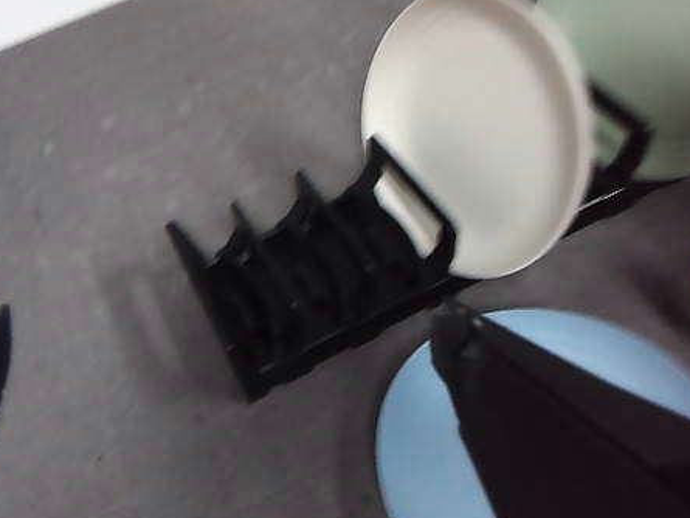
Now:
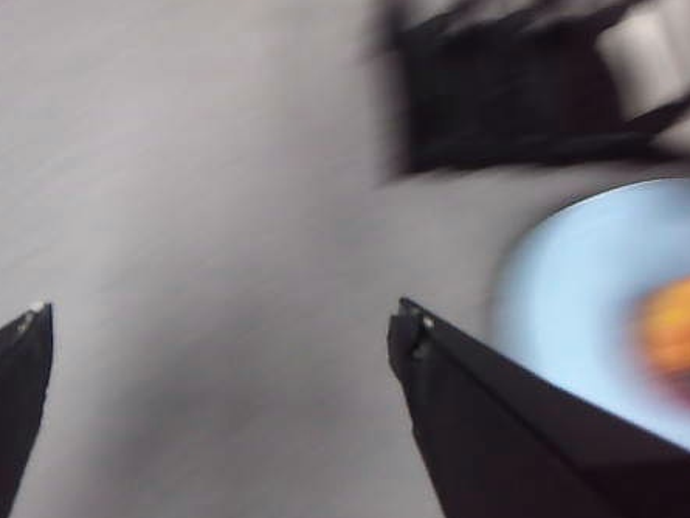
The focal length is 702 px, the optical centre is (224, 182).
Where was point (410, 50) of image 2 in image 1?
[216, 281]
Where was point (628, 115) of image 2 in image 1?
[404, 276]
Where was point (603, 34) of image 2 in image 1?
[361, 210]
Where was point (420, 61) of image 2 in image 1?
[227, 289]
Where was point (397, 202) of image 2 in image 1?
[252, 431]
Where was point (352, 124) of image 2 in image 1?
[193, 368]
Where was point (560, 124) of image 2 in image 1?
[356, 304]
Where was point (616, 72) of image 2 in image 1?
[382, 239]
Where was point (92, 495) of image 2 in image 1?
out of view
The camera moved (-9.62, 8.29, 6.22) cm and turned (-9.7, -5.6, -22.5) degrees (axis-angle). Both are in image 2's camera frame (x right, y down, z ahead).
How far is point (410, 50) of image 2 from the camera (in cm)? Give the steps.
In image 1: (216, 281)
Lens distortion: small
Without the rotation = (216, 281) rotated by (9.7, 5.6, 22.5) degrees = (269, 167)
Parallax in x = 269 - 410 = -141 px
Pixels from centre = 269 - 224 = 45 px
Depth = (focal length * move right - pixels from centre * move ahead) / parallax = (702 * (-9.62) - 45 * 6.22) / (-141) = (-6753.24 - 279.9) / (-141) = -7033.14 / (-141) = 49.9 cm
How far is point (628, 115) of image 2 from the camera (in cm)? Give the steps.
In image 1: (404, 276)
Lens distortion: small
Without the rotation = (404, 276) rotated by (9.7, 5.6, 22.5) degrees = (446, 236)
Parallax in x = 446 - 628 = -182 px
Pixels from centre = 446 - 224 = 222 px
Depth = (focal length * move right - pixels from centre * move ahead) / parallax = (702 * (-9.62) - 222 * 6.22) / (-182) = (-6753.24 - 1380.84) / (-182) = -8134.08 / (-182) = 44.7 cm
